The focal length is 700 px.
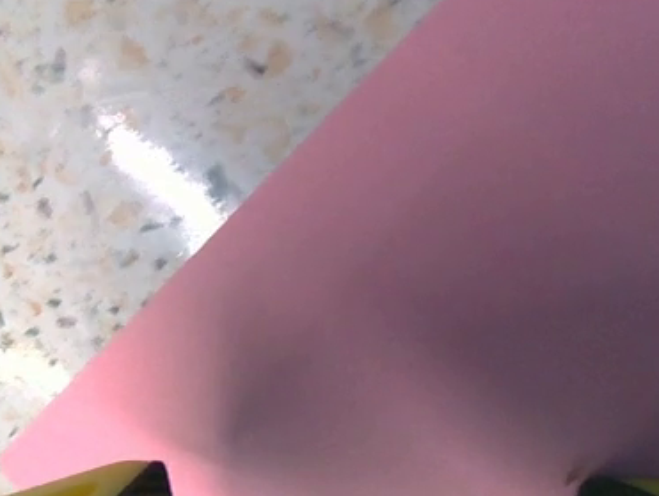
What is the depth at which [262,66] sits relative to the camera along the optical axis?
0.084 m

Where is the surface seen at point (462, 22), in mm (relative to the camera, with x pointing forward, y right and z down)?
(75, 15, -25)

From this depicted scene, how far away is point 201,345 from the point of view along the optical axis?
0.099 metres

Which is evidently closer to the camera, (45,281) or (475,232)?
(475,232)

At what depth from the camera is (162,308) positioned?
99mm

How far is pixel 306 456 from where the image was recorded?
3.89 inches

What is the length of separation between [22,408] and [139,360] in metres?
0.025

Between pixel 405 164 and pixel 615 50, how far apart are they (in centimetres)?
2.6

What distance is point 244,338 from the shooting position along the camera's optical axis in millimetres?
96

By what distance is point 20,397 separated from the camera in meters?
0.114

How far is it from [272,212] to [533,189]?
3.3cm

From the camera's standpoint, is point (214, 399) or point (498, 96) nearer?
point (498, 96)

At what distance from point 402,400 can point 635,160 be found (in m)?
0.042

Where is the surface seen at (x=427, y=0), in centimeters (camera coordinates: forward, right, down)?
(7.6, 1.1, -2.7)

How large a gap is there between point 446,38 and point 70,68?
0.163 feet

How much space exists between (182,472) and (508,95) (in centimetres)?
7.3

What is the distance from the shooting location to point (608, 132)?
7.3 centimetres

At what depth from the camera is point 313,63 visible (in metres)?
0.082

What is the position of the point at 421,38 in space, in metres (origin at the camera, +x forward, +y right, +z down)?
(0.077, 0.010, -0.023)

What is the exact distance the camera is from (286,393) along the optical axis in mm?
97

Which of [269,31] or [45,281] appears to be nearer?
[269,31]
